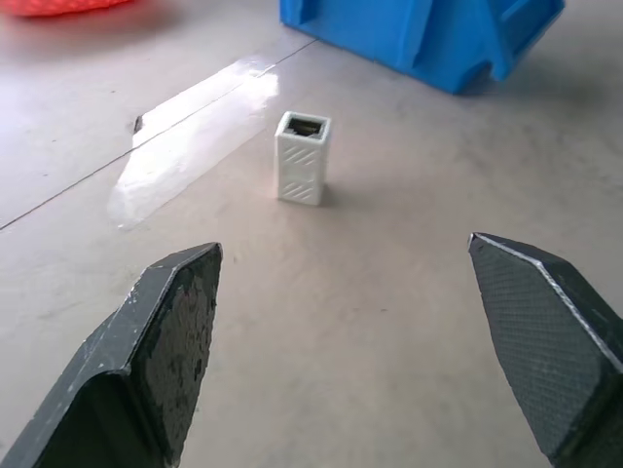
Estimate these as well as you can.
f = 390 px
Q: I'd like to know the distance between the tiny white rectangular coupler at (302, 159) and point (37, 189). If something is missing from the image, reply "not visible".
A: 0.119 m
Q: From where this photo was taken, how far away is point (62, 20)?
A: 0.264 m
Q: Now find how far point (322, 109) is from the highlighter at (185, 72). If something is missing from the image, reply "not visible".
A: not visible
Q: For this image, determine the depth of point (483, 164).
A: 0.194 m
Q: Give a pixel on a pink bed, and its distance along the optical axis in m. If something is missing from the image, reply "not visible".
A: not visible
